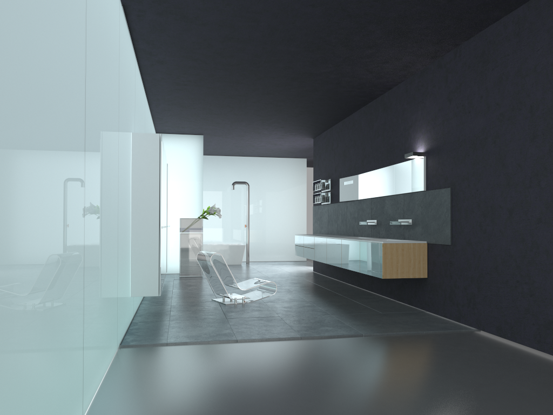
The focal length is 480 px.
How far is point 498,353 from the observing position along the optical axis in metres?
5.05

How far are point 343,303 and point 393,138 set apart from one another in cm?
305

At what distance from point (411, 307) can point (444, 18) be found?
4367 mm

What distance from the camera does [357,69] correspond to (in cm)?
758

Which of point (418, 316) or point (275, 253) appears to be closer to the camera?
point (418, 316)

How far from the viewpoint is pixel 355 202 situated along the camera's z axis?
1032 cm

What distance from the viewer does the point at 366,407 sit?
3559 mm

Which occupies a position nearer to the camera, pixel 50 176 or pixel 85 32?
pixel 50 176

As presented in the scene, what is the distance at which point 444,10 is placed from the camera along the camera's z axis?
18.0 ft

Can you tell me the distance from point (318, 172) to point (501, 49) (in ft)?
25.1

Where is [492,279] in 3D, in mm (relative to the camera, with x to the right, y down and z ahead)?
(2629, 749, 5820)

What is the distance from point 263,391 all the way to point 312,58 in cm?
497

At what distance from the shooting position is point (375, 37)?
6.25m

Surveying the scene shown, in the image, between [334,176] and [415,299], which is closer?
[415,299]

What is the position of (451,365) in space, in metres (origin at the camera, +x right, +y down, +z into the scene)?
(1.69, 1.42, 4.62)

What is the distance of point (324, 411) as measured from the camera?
137 inches

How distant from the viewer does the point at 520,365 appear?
464 cm

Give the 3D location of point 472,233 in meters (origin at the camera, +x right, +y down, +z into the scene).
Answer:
(2.55, 0.20, 6.22)

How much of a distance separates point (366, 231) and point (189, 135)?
5.88m

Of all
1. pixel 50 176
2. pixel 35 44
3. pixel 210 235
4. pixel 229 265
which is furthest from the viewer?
pixel 210 235

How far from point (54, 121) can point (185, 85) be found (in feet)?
20.5

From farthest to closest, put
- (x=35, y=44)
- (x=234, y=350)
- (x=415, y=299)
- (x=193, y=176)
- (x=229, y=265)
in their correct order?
(x=229, y=265)
(x=193, y=176)
(x=415, y=299)
(x=234, y=350)
(x=35, y=44)

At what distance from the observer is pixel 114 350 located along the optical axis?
492 cm
